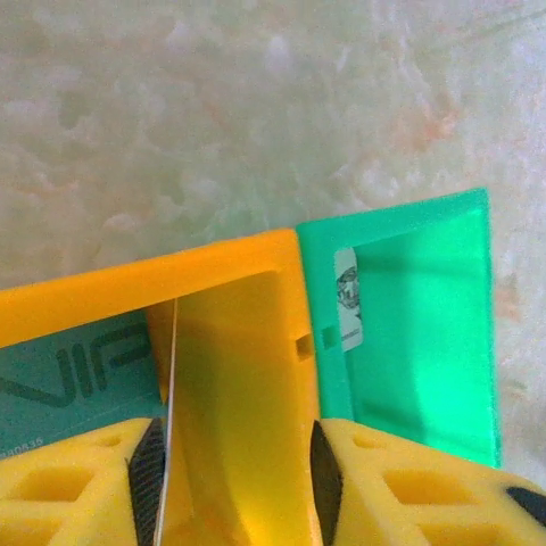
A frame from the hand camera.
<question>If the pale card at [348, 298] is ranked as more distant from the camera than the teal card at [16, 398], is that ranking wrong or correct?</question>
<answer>correct</answer>
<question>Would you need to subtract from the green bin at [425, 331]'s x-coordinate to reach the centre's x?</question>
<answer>yes</answer>
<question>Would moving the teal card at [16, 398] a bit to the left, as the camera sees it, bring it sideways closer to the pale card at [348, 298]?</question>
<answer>no</answer>
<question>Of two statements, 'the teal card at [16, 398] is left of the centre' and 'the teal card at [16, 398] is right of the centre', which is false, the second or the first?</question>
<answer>the second</answer>
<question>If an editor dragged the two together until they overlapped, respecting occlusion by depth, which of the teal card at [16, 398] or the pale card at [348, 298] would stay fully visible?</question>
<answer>the teal card</answer>
